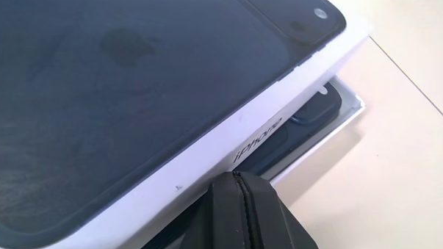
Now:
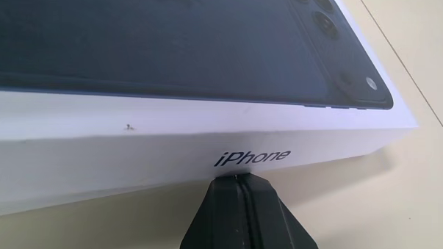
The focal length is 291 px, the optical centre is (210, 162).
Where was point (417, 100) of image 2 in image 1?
[364, 44]
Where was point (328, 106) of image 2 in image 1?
moved
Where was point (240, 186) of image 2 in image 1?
on the gripper
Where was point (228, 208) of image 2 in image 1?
on the gripper
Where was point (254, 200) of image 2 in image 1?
on the gripper
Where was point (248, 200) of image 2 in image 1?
on the gripper
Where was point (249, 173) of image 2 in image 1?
on the gripper
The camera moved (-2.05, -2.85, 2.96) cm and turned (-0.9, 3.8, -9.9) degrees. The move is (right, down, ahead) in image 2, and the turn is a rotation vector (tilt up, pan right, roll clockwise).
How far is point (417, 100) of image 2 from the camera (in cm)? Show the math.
Same point in image 1: (364, 44)
Lens distortion: small
With the camera's turn undone = (364, 44) rotated by (0.9, -3.8, 9.9) degrees = (359, 69)
Parallax in x = 359 - 417 = -58 px
Pixels from centre = 359 - 210 = 149 px
Depth = (focal length · move right - pixels from centre · move ahead) / parallax = (291 · (-2.05) - 149 · 2.96) / (-58) = (-596.55 - 441.04) / (-58) = -1037.59 / (-58) = 17.9 cm
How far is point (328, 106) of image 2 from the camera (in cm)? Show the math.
Same point in image 1: it moved, so can't triangulate
Estimated depth ≈ 9.6 cm
